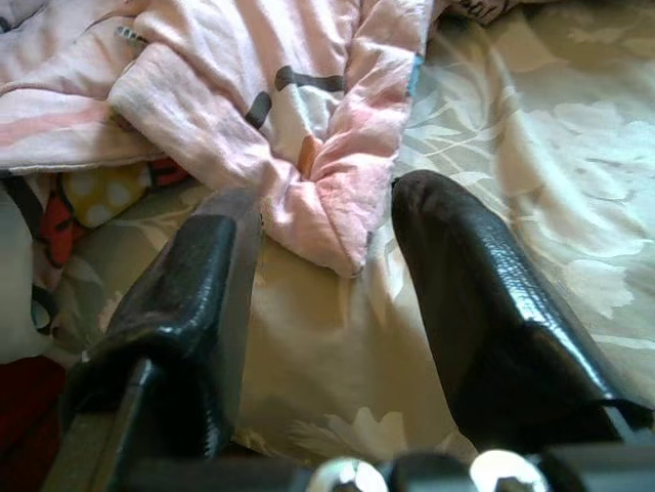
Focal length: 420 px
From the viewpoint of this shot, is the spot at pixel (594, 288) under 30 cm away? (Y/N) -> Y.
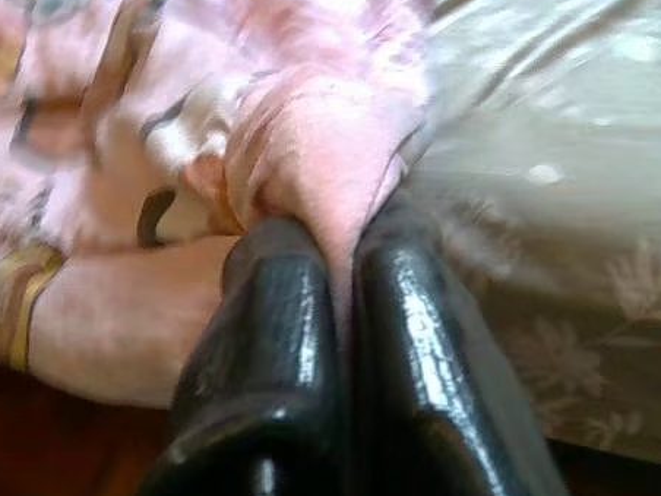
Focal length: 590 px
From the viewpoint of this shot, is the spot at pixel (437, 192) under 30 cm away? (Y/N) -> N.
